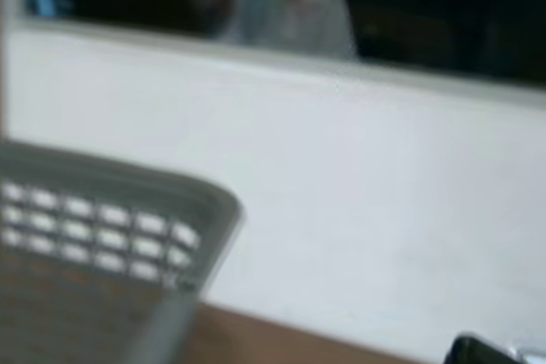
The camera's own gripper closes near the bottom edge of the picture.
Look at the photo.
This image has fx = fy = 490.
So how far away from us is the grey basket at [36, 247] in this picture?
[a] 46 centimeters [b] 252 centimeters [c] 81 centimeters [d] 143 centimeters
a

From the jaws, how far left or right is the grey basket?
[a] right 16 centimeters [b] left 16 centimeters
b

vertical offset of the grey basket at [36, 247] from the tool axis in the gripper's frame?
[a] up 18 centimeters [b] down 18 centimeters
b

